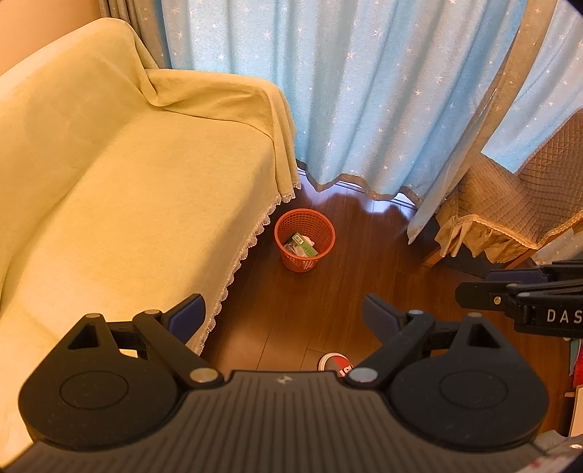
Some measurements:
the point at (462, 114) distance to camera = 75.8cm
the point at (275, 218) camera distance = 115.5cm
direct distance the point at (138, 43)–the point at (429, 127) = 117.2cm
